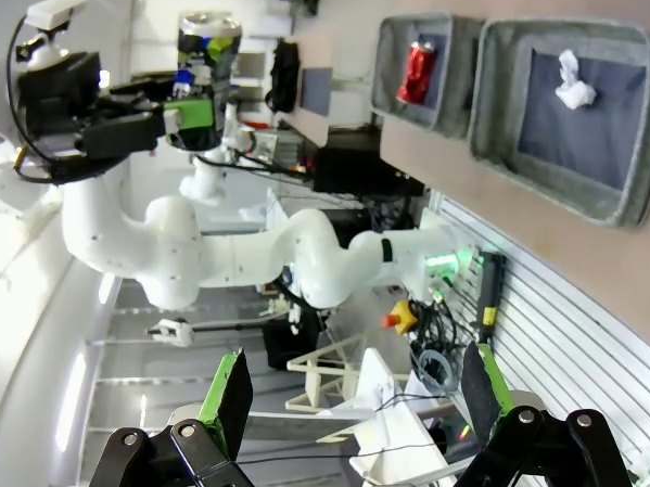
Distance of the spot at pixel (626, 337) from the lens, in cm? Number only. 48.8
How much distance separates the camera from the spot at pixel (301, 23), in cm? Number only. 506.6
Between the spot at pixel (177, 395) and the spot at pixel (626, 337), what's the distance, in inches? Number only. 134.3
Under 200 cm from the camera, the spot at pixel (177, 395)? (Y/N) N
